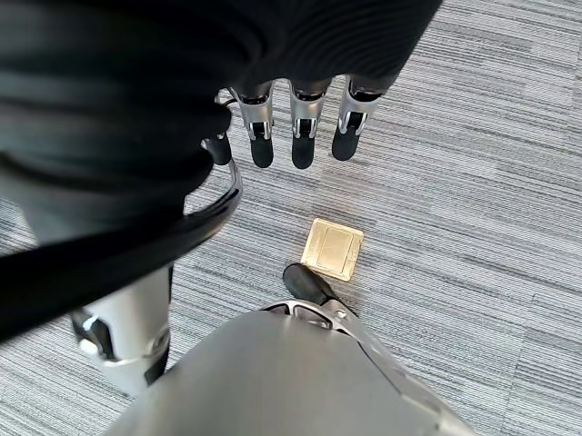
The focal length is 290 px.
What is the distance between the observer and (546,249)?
548 mm

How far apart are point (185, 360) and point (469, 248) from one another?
58.9 cm

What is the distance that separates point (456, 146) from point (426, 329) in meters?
0.37

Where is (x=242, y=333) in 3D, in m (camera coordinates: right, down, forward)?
(-0.021, 0.063, 0.176)

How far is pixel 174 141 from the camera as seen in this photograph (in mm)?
62

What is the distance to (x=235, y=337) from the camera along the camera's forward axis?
17.2 cm

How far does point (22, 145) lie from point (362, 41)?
80 millimetres

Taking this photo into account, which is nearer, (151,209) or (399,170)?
(151,209)

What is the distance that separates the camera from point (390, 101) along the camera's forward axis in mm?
601

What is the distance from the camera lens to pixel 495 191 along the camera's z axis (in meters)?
0.56

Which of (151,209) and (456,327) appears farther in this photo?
(456,327)

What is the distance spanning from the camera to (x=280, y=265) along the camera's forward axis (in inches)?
23.28

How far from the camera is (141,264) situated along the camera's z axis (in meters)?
0.06

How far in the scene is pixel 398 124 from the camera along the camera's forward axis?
0.59m

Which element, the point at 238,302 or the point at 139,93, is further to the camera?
the point at 238,302

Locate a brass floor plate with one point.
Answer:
[331,247]

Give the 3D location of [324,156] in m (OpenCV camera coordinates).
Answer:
(0.100, -0.158, 0.604)

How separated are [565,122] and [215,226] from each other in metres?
0.79
